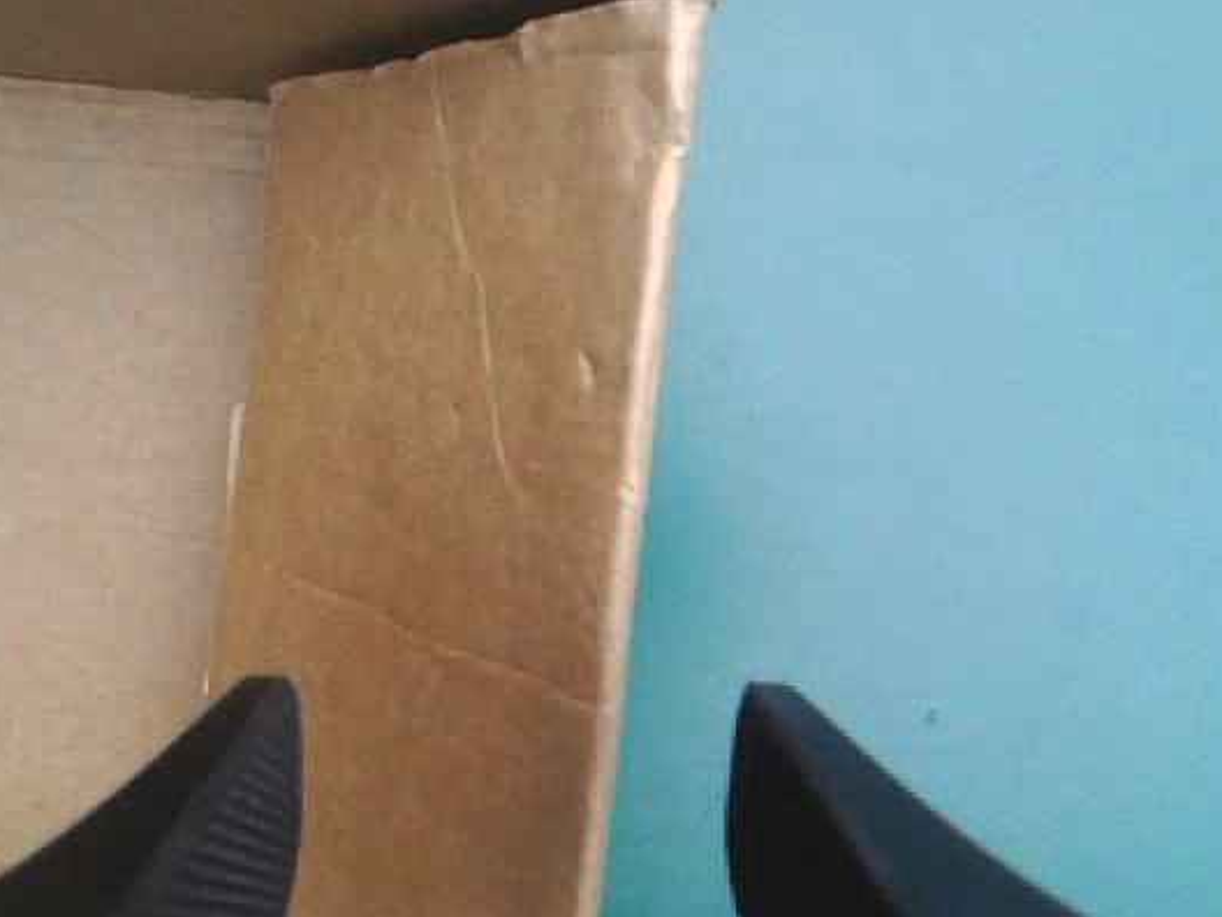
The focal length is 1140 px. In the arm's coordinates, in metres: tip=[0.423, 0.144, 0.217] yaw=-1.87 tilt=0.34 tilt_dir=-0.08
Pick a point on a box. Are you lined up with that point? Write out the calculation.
Box: at (45, 526)
Spot straight below the gripper: (548, 596)
Gap right in the image ≈ -0.108 m
Gap up in the image ≈ 0.013 m
Image right, in the arm's axes = (cos(yaw), sin(yaw)) = (cos(-1.87), sin(-1.87)) = (-0.295, -0.956)
Image up, in the arm's axes = (-sin(yaw), cos(yaw)) = (0.956, -0.295)
Move = gap right × image right + gap up × image up = -0.108 × (-0.295, -0.956) + 0.013 × (0.956, -0.295) = (0.044, 0.099) m
Target = tip + move = (0.423, 0.144) + (0.044, 0.099) = (0.467, 0.243) m
Distance to move = √(0.044² + 0.099²) = 0.108 m
Lined up (within 0.02 m)? 0.108 ≥ 0.02, so no
